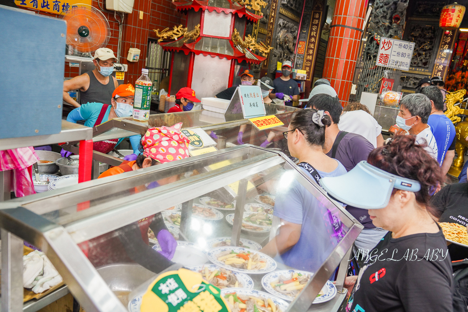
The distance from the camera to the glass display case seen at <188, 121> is 290.2 cm.
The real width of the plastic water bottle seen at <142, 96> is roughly 9.1 cm.
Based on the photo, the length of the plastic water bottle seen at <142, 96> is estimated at 29.8 cm.
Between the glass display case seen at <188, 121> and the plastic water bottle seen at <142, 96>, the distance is 46.9 cm.
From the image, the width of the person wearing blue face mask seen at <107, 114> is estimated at 48.6 cm.
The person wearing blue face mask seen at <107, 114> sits 319.7 cm from the camera.
